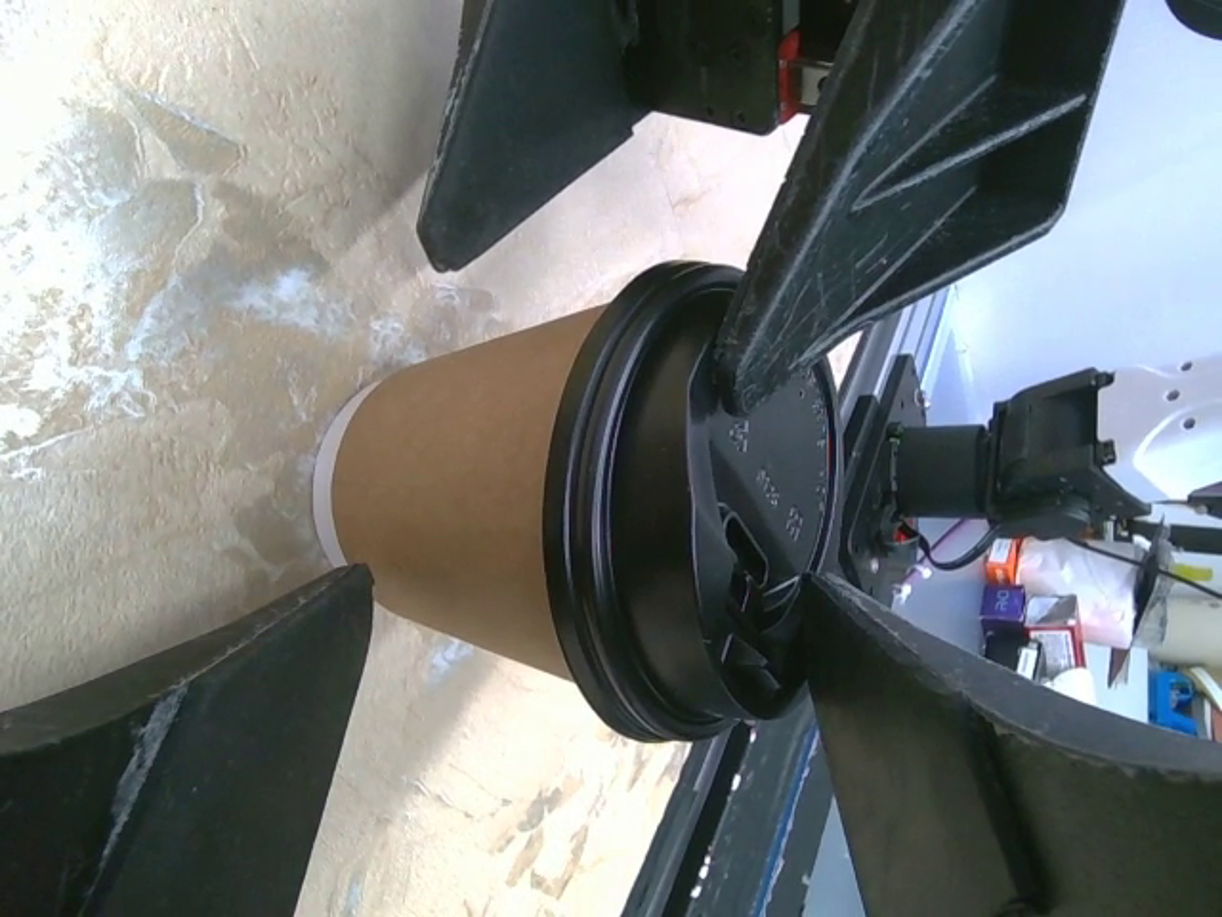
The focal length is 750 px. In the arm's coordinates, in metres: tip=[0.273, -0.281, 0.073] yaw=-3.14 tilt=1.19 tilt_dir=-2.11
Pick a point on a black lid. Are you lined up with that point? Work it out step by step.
Black lid: at (684, 511)
Going straight down, the gripper lands at: (582, 587)
Error right in the image ≈ -0.023 m, after correcting for the viewing angle (in raw pixels, the point is right of the landing spot)
Error up in the image ≈ 0.015 m
Image right, in the arm's axes = (cos(yaw), sin(yaw)) = (cos(-3.14), sin(-3.14)) = (-1.000, -0.002)
Image up, in the arm's axes = (-sin(yaw), cos(yaw)) = (0.002, -1.000)
Move = error right × image right + error up × image up = -0.023 × (-1.000, -0.002) + 0.015 × (0.002, -1.000) = (0.023, -0.015) m
Target = tip + move = (0.273, -0.281) + (0.023, -0.015) = (0.296, -0.296) m
Distance to move = √(0.023² + (-0.015)²) = 0.027 m
Lined up (within 0.02 m)? 0.027 ≥ 0.02, so no
